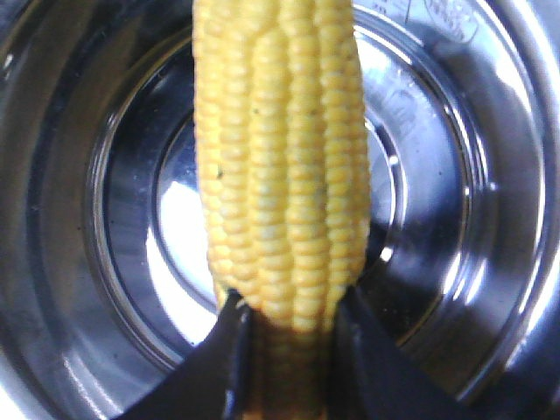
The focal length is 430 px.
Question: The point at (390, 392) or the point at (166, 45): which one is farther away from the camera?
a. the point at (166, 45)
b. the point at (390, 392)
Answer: a

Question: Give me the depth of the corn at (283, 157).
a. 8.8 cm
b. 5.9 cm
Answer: a

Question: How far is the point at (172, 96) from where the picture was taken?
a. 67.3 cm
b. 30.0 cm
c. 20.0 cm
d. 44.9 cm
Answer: c

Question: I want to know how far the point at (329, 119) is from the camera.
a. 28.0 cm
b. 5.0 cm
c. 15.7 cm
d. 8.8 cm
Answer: d

